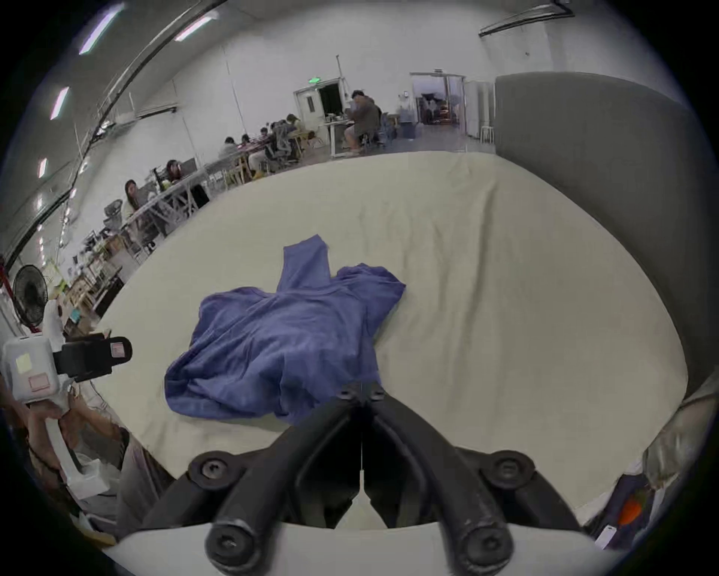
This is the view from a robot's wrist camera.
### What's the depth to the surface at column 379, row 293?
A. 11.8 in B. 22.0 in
A.

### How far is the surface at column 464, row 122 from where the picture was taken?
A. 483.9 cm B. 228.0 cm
A.

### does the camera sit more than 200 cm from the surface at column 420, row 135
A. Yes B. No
A.

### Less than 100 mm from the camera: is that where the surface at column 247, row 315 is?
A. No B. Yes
A.

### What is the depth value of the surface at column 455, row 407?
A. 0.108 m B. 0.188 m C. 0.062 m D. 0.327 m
B.

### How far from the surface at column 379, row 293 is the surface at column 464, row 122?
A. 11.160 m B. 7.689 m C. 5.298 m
B.

